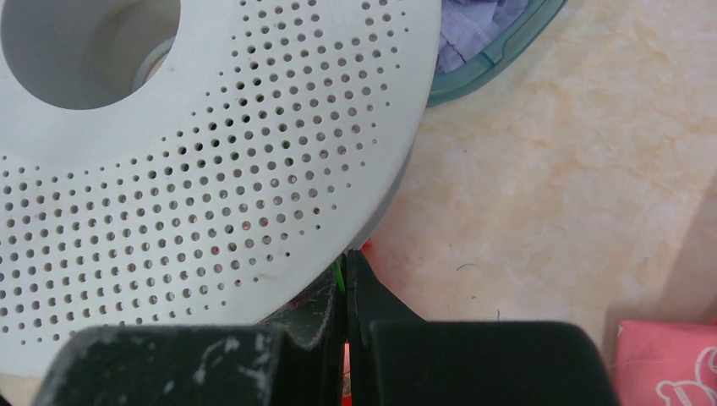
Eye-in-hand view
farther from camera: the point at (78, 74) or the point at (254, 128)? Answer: point at (78, 74)
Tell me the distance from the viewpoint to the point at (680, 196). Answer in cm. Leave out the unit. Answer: 30.6
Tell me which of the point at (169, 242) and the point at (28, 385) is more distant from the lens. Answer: point at (28, 385)
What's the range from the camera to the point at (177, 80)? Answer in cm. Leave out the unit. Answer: 9.9
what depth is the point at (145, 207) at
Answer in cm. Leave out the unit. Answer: 9.6
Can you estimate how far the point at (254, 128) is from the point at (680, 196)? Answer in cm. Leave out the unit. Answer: 36.8
